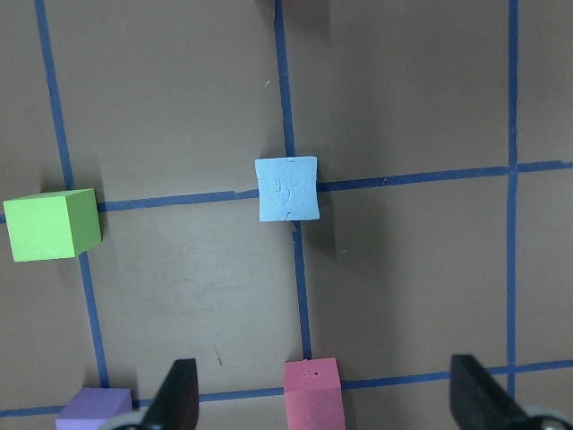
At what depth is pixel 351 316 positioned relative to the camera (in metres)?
0.479

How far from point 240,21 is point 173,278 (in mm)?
283

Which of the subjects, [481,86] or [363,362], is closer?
[481,86]

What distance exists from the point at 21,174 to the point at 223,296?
254 millimetres

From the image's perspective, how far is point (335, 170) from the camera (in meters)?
0.450

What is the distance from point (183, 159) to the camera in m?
0.446

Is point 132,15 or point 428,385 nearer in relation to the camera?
point 132,15

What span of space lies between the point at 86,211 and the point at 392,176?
0.325 m

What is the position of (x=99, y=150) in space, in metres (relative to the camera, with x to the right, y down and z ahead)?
(-0.202, -0.071, 0.443)

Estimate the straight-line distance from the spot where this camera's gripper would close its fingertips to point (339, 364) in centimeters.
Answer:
35.1

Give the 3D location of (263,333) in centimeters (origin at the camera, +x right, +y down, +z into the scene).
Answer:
(-2.9, 13.5, 48.1)

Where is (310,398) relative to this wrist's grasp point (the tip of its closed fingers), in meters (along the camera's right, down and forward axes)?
(0.010, 0.131, 0.272)

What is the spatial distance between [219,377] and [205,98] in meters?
0.319

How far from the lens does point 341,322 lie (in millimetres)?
479

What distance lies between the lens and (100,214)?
1.490 ft

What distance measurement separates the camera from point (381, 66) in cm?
43.2

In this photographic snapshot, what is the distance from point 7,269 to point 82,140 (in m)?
0.171

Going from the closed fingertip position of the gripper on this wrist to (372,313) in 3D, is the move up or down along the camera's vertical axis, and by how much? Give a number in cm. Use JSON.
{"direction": "down", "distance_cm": 5.4}

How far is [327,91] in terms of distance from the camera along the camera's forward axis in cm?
43.6

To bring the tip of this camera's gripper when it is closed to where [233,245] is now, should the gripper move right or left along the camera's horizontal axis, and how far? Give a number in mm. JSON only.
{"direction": "left", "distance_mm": 74}

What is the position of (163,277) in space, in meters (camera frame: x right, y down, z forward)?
(-0.141, 0.068, 0.468)

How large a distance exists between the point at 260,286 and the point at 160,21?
299 millimetres

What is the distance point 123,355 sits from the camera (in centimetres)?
48.3

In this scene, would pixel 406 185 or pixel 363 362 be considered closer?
pixel 406 185

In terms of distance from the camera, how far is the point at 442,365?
491mm
